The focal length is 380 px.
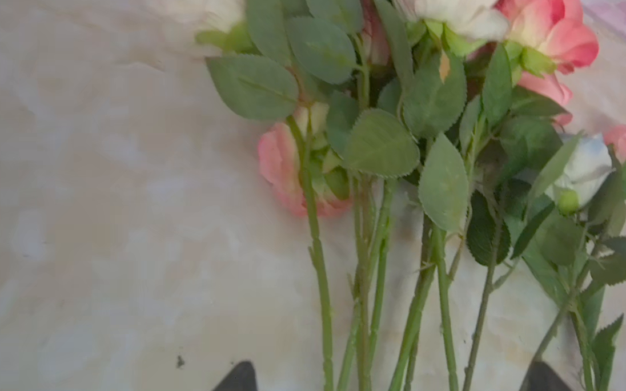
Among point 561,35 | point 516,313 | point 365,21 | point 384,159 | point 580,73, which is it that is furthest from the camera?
point 580,73

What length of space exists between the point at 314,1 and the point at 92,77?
141 mm

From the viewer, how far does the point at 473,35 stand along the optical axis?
7.98 inches

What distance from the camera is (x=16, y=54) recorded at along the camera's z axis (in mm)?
247

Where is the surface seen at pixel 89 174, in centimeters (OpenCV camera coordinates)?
(-11.8, -1.2, 23.8)

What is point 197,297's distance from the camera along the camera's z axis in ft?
0.757

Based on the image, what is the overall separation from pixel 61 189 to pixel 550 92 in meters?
0.321

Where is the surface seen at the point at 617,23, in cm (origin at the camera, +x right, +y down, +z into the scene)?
(36.3, -19.3, 38.4)

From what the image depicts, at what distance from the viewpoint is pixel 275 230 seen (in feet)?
0.809

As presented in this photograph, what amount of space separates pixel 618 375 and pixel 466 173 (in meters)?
0.212

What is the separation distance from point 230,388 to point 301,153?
142 millimetres

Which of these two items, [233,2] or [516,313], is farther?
[516,313]

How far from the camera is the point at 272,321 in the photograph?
0.766 ft

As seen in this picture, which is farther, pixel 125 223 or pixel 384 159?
pixel 125 223

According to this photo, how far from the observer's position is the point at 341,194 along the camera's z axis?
22.4cm

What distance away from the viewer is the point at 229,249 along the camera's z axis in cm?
24.0

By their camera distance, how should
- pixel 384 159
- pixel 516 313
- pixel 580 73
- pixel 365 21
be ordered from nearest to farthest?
1. pixel 384 159
2. pixel 365 21
3. pixel 516 313
4. pixel 580 73

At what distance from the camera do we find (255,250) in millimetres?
242

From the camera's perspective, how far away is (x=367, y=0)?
216 millimetres

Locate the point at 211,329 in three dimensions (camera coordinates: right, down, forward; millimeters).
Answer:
(-51, 67, 228)

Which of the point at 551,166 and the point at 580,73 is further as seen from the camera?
the point at 580,73

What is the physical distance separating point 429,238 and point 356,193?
0.170 feet

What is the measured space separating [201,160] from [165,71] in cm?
6.0
